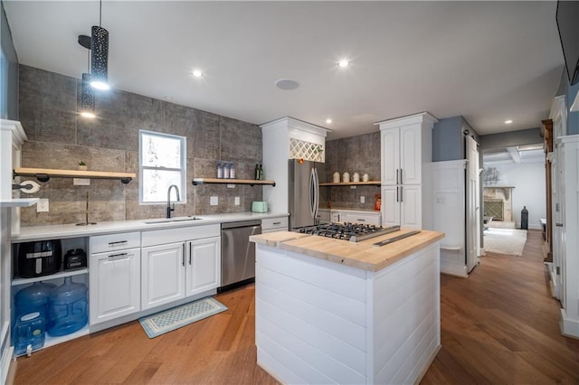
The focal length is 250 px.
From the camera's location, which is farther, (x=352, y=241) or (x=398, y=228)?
(x=398, y=228)

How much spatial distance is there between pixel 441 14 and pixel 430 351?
2466 mm

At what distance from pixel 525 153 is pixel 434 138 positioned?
6274 mm

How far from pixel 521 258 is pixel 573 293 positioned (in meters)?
3.36

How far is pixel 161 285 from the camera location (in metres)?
2.64

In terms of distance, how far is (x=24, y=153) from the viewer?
240 cm

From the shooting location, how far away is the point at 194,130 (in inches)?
141

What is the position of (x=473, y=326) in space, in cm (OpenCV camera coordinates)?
(180, 131, 244)

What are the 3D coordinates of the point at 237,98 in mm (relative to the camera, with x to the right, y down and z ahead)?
(-663, -1205, 3186)

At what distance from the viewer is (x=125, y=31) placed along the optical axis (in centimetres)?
189

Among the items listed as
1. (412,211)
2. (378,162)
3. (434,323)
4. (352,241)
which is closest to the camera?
(352,241)

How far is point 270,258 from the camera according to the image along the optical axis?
177cm

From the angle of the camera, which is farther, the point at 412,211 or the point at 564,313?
the point at 412,211

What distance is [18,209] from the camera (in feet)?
6.84

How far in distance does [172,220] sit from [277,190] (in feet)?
5.63

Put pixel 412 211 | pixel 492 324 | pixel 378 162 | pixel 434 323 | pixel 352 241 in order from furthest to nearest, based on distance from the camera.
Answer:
pixel 378 162 → pixel 412 211 → pixel 492 324 → pixel 434 323 → pixel 352 241

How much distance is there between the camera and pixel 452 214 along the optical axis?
12.9ft

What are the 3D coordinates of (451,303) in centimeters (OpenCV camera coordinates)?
(192, 131, 296)

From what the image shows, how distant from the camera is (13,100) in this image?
7.09ft

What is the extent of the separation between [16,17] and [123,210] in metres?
1.86

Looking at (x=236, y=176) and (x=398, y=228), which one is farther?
(x=236, y=176)

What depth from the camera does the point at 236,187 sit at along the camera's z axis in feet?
13.4

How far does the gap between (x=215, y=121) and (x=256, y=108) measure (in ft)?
2.35
